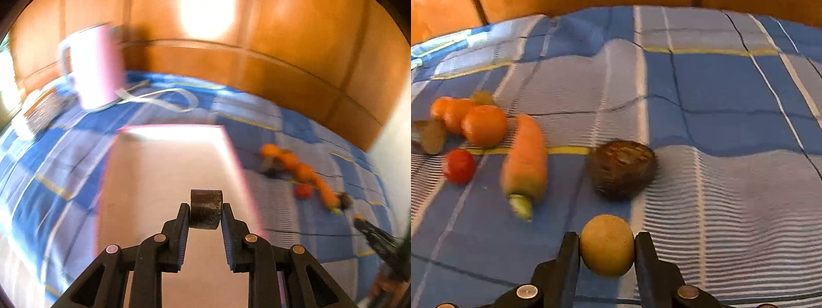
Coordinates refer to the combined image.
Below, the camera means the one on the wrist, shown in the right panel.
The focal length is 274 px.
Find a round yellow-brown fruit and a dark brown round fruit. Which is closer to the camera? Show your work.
Round yellow-brown fruit: pixel (607, 246), depth ~ 11.0 cm
Dark brown round fruit: pixel (621, 168), depth ~ 16.1 cm
Comparison: 11.0 < 16.1
Closer to the camera: round yellow-brown fruit
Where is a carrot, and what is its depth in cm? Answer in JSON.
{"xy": [526, 163], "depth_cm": 17.0}
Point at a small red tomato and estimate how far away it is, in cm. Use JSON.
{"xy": [459, 165], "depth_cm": 19.5}
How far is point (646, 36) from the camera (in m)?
0.31
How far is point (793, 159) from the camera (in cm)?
16.6
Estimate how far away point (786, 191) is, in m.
0.15
